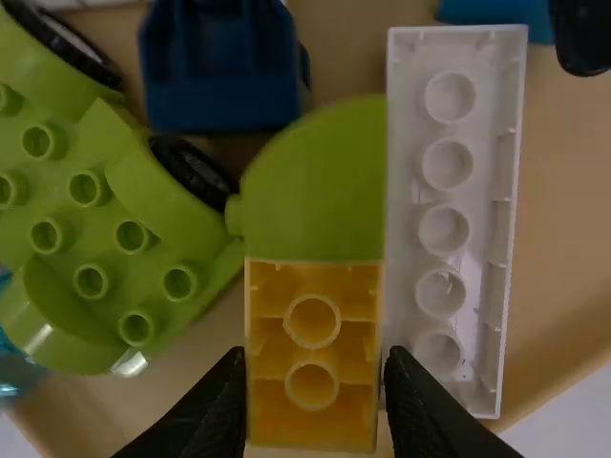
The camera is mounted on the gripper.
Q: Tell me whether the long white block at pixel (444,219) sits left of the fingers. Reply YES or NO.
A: NO
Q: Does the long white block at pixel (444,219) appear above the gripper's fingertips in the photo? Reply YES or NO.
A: YES
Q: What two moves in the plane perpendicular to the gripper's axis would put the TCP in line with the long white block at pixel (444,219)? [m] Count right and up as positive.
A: [0.033, 0.034]
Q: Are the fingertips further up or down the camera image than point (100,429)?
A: up
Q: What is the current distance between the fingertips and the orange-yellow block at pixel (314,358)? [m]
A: 0.020
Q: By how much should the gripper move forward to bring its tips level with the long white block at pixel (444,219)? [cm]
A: 1.6
